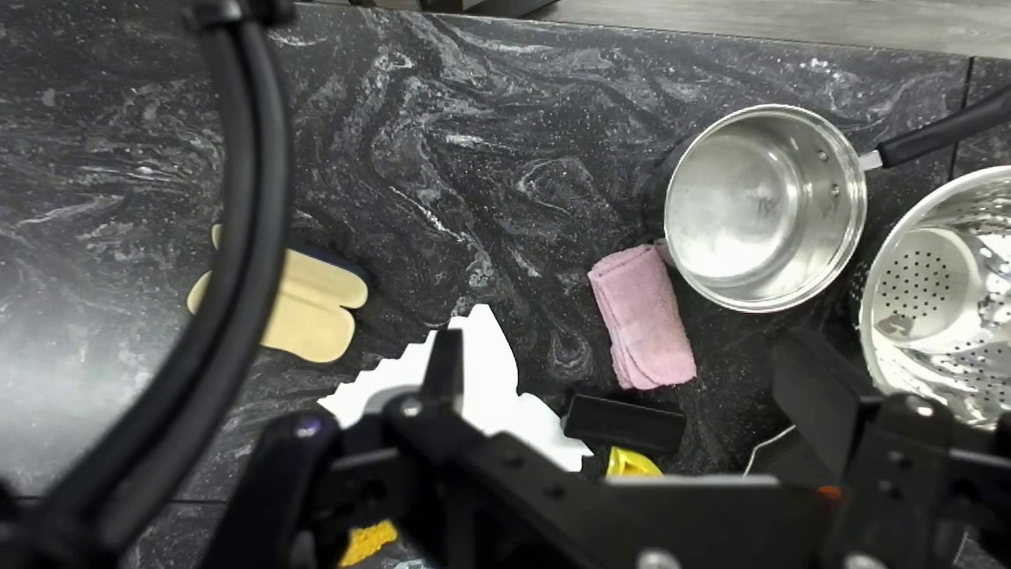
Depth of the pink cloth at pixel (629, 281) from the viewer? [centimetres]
57.4 cm
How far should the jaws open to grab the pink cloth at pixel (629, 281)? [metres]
0.072 m
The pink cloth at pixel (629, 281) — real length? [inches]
5.7 in
